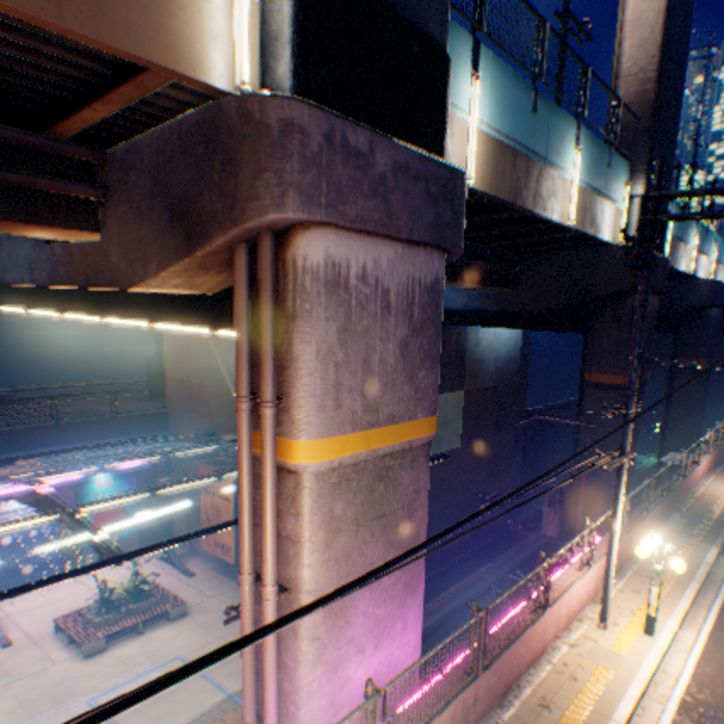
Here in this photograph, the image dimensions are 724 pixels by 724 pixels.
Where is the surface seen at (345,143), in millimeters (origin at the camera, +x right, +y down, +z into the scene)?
(-145, -2725, 7363)

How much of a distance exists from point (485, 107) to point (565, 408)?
1435 inches

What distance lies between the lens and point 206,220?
7.56 meters

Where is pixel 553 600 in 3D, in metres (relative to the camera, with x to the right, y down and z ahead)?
(3.96, 4.96, 10.37)

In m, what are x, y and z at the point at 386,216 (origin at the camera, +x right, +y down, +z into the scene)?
(0.40, -2.01, 8.02)

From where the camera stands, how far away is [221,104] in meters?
7.17

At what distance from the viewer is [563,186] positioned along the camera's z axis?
14000mm

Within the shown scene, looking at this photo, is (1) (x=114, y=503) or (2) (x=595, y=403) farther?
(2) (x=595, y=403)

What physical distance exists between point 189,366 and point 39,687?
1428cm

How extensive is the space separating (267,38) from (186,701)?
18.9 m

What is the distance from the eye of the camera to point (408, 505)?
925 cm

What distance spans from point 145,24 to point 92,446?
2388cm

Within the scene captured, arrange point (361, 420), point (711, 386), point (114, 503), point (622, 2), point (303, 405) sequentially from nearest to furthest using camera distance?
point (303, 405) → point (361, 420) → point (114, 503) → point (622, 2) → point (711, 386)

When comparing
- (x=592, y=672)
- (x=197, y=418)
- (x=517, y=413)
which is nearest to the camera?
(x=592, y=672)

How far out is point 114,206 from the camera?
9.21 metres

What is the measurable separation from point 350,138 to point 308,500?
4852mm

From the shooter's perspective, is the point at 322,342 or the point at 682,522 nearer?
the point at 322,342

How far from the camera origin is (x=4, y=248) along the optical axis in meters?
12.6

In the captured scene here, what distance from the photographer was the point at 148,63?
649 centimetres

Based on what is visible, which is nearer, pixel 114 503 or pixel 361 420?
pixel 361 420

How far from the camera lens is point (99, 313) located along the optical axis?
13.3 meters

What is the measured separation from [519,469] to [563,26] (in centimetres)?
2975

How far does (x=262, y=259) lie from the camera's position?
288 inches
